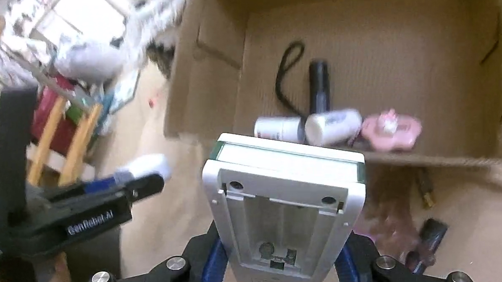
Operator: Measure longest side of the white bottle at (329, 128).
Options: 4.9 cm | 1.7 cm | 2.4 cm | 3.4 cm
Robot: 4.9 cm
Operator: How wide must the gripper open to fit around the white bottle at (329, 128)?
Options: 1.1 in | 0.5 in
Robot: 1.1 in
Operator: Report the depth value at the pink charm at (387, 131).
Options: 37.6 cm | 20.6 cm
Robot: 20.6 cm
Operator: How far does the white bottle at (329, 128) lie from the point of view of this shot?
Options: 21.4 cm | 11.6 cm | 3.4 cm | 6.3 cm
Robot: 21.4 cm
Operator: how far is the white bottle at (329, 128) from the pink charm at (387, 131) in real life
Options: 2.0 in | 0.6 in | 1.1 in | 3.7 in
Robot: 2.0 in
